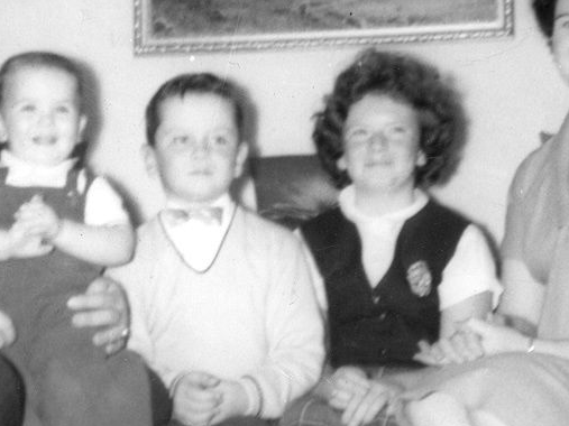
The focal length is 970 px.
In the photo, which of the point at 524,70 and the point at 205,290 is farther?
the point at 524,70

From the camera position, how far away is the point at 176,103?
197 cm

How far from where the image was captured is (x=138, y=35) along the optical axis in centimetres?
272

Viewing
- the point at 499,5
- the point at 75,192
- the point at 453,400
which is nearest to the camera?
the point at 453,400

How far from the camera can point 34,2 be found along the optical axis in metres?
2.72

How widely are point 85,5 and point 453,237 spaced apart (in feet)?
4.22

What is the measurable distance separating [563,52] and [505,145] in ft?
2.66

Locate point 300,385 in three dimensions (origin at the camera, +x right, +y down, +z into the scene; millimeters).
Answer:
(29, 326, 1848)

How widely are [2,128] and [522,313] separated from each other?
111cm

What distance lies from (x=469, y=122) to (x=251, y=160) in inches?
25.4

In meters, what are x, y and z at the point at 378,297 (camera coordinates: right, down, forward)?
(0.19, 0.18, 2.04)

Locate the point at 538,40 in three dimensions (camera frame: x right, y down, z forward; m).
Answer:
(0.68, -0.47, 2.72)

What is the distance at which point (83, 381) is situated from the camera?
1699 mm

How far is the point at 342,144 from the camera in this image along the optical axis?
7.36ft

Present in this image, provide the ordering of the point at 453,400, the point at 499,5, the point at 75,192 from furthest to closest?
the point at 499,5
the point at 75,192
the point at 453,400

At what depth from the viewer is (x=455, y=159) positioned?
274 cm

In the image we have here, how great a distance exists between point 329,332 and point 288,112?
2.86 feet

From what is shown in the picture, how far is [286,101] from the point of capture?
9.01 feet

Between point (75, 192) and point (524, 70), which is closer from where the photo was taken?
point (75, 192)

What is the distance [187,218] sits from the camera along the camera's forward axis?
199 cm

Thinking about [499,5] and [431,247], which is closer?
[431,247]

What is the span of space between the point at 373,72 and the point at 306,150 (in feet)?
2.04

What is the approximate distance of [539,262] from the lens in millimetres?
1972
